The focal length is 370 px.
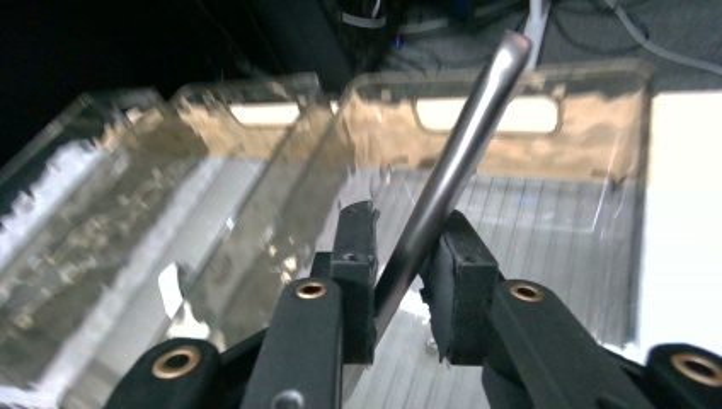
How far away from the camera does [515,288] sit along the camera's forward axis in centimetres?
6.9

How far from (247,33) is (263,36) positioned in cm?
5.6

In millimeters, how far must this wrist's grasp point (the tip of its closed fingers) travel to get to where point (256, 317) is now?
110

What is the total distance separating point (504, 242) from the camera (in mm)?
219

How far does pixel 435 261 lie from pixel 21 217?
0.48 meters

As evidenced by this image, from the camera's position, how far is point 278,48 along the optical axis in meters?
1.34

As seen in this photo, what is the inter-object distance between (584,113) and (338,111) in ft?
0.45

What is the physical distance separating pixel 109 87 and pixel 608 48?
5.096 feet

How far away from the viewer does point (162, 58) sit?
1218mm

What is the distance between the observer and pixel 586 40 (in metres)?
1.23

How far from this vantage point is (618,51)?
45.38 inches

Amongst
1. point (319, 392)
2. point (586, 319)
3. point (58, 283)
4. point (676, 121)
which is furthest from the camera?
point (58, 283)

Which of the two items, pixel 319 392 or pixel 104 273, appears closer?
pixel 319 392

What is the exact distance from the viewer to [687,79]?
39.89 inches

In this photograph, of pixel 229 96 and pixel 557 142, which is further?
pixel 229 96

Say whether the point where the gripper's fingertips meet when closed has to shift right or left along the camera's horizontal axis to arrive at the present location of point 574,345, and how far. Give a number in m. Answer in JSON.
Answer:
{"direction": "right", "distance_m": 0.023}

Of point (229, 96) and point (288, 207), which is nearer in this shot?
point (288, 207)

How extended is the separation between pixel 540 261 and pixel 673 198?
3.08 inches

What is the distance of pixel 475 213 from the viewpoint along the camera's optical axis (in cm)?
23.7

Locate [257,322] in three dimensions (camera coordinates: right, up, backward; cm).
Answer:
(-5.2, -6.0, -18.9)

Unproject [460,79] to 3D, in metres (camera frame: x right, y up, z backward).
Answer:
(0.056, 0.070, -0.206)

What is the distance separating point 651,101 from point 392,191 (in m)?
0.16

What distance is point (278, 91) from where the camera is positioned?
287 mm

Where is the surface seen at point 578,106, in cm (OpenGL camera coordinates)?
(11.3, 5.1, -19.0)

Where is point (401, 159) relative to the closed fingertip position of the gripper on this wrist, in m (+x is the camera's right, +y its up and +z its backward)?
(0.022, 0.041, -0.168)

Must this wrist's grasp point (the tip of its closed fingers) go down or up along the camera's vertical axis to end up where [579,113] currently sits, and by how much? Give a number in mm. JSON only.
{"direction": "up", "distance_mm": 55}

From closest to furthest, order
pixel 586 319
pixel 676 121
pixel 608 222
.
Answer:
pixel 586 319
pixel 608 222
pixel 676 121
